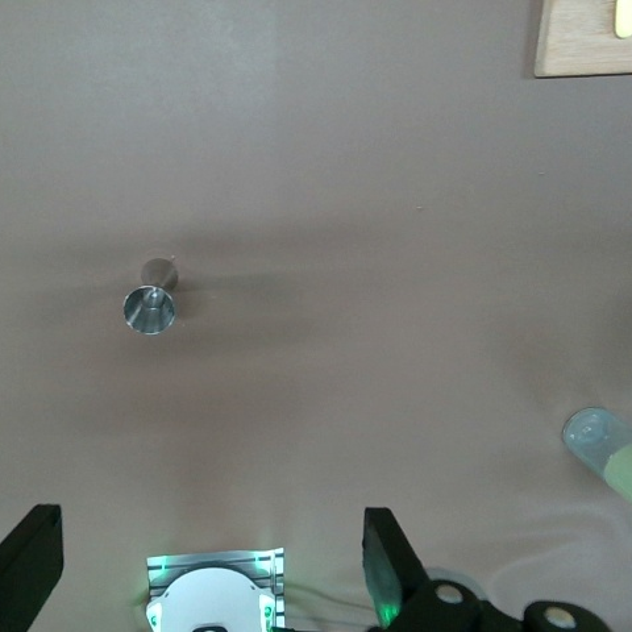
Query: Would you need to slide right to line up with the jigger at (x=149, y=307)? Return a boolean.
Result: False
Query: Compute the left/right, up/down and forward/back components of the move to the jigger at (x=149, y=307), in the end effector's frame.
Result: 8.3 cm to the left, 4.8 cm up, 32.0 cm forward
